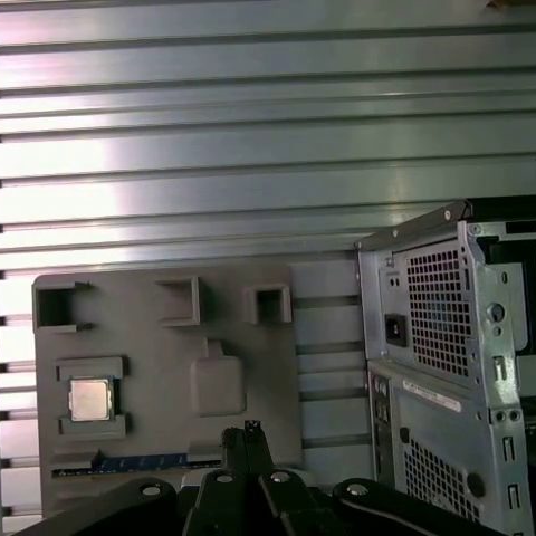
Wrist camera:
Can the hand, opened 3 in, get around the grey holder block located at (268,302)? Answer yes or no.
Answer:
yes
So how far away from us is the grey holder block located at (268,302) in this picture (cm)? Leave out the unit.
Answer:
36
